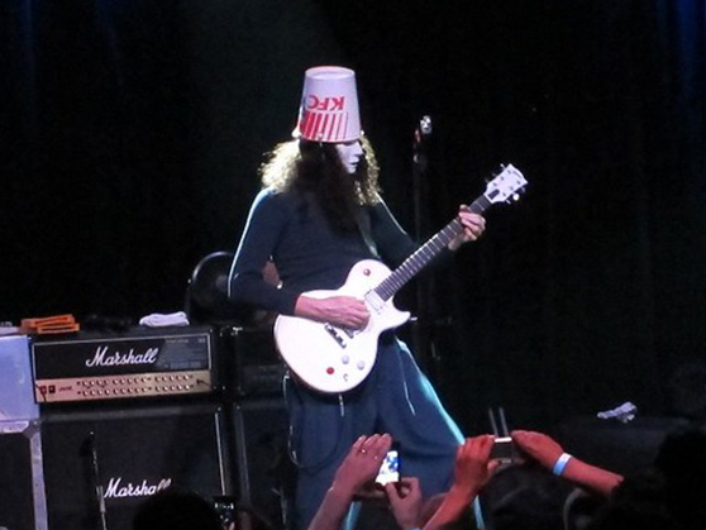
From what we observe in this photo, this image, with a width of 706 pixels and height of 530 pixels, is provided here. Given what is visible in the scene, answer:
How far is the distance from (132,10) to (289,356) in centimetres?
439

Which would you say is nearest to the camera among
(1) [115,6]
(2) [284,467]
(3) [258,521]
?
(3) [258,521]

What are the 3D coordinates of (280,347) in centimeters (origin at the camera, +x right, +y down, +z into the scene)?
(-26, 29, 1025)

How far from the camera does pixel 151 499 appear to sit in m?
5.54

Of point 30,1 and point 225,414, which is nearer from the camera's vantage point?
point 225,414

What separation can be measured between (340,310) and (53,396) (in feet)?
6.37

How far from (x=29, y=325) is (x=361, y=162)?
1.99m

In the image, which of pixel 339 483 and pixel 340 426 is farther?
pixel 340 426

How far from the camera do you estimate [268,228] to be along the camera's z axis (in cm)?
1029

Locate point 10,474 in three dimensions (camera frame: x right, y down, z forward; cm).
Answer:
(-133, 82, 1137)

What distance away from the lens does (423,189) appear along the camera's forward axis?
1255 cm

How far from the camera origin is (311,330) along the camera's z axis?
1025cm

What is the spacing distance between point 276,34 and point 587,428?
2.73 m

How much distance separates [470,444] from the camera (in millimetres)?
7199

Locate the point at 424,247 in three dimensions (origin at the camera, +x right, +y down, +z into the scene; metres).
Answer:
(0.26, -0.06, 10.41)

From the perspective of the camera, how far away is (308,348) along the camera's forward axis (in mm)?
10228

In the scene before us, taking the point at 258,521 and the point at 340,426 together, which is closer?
the point at 258,521

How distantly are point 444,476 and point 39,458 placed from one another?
201 centimetres

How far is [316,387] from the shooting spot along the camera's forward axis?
10.1m

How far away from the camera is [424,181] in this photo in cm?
1259

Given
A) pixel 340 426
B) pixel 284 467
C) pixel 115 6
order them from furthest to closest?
pixel 115 6, pixel 284 467, pixel 340 426

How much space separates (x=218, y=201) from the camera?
14.5m

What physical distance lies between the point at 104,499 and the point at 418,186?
1969mm
